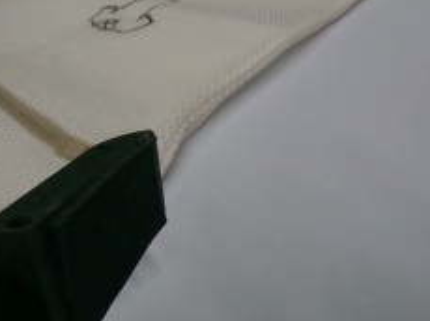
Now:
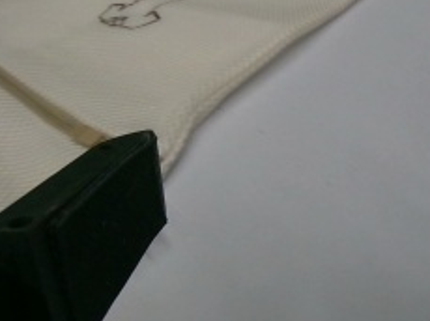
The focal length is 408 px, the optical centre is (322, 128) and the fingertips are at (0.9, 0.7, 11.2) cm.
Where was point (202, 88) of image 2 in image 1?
[194, 97]
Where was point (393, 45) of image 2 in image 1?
[395, 50]
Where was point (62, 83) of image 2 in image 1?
[48, 90]
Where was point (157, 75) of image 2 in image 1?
[149, 82]
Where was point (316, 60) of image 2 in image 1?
[315, 66]
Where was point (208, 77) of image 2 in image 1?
[201, 84]
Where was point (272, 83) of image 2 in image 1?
[268, 90]
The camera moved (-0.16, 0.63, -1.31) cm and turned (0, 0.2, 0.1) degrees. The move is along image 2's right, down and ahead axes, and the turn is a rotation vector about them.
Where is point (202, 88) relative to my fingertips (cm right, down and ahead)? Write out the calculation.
In image 1: (194, 97)
Lens distortion: small, but there's too little parallax to triangulate reliably
Estimated depth ≈ 25.8 cm
Right of the camera = (x - centre x) · depth / focal length = (202 - 322) · 25.8 / 408 = -7.6 cm
Down from the camera = (y - centre y) · depth / focal length = (88 - 128) · 25.8 / 408 = -2.5 cm
Offset = (right, down, depth) - fingertips = (-7.6, -2.5, 25.8) - (0.9, 0.7, 11.2) = (-8.5, -3.2, 14.6) cm
Between the fingers? no
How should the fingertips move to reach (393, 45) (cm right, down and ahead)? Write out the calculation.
In image 1: (395, 50)
Lens distortion: small
With the camera's turn undone = (395, 50) rotated by (0, -0.2, -0.1) degrees = (393, 50)
Parallax in y = 50 - 45 = 5 px, too small to triangulate
Estimated depth ≈ 29.7 cm
Right of the camera = (x - centre x) · depth / focal length = (393 - 322) · 29.7 / 408 = 5.2 cm
Down from the camera = (y - centre y) · depth / focal length = (45 - 128) · 29.7 / 408 = -6.0 cm
Offset = (right, down, depth) - fingertips = (5.2, -6.0, 29.7) - (0.9, 0.7, 11.2) = (4.3, -6.7, 18.5) cm
Between the fingers? no
